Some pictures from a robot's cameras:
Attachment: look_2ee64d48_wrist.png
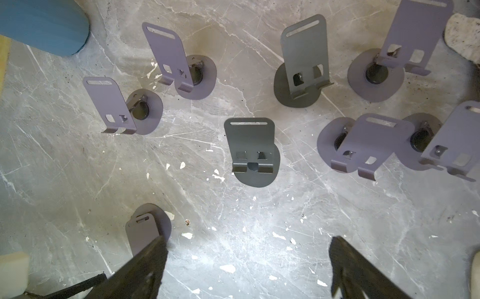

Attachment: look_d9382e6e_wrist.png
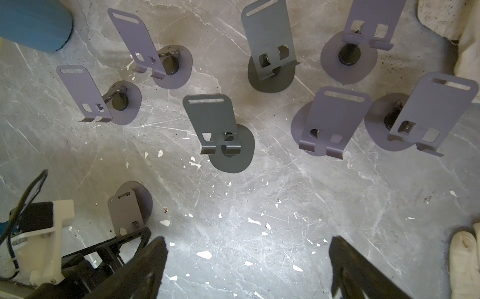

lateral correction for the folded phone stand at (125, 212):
0.209m left
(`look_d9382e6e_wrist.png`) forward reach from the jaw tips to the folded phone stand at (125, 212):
0.153m
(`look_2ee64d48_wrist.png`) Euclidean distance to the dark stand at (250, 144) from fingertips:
0.132m
